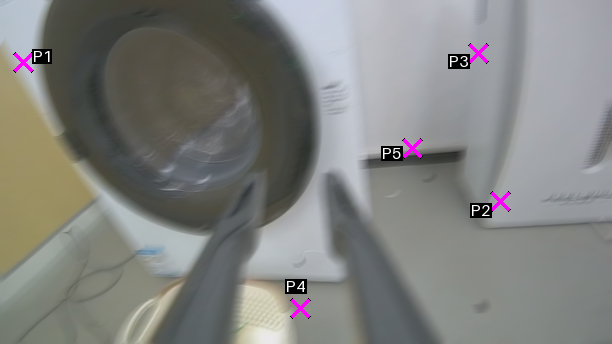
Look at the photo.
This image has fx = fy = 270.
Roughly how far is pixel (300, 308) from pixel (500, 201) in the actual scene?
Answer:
53.7 cm
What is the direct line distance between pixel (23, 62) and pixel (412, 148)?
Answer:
104.5 cm
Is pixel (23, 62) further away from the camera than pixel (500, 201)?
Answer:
nope
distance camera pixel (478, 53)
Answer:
61.6 cm
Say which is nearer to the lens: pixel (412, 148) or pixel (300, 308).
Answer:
pixel (300, 308)
